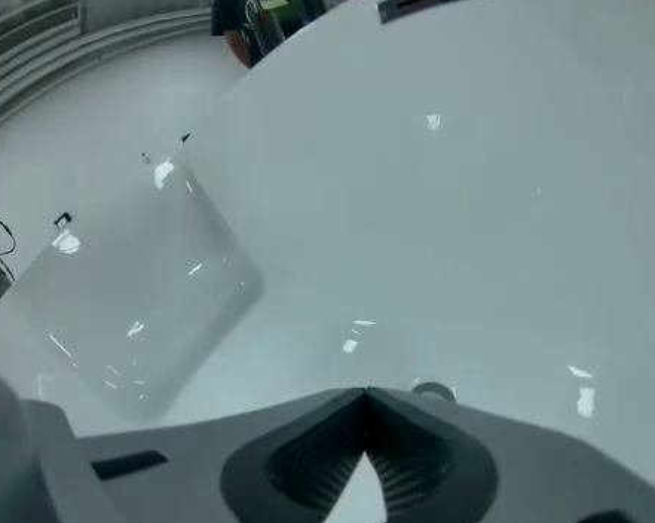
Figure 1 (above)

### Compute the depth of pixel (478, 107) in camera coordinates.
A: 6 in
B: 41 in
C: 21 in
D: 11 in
A

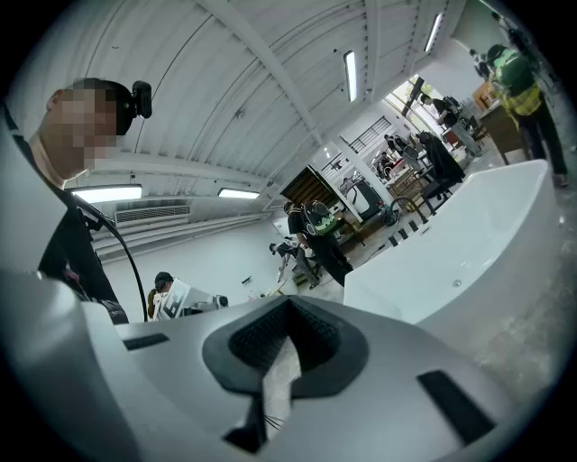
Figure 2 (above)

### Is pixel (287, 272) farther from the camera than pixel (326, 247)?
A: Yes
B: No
A

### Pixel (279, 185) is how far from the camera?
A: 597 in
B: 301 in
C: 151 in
C

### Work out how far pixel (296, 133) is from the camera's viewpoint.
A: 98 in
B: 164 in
A

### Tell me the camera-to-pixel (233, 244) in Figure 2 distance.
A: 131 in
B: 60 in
A

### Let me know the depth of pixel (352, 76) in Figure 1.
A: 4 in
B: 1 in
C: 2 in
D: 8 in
D

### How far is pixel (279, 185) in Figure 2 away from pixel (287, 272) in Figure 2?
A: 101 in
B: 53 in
A

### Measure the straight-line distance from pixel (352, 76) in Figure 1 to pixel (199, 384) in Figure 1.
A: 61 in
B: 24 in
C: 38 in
B

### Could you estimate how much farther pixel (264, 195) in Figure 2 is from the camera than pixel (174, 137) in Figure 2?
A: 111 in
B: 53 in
A

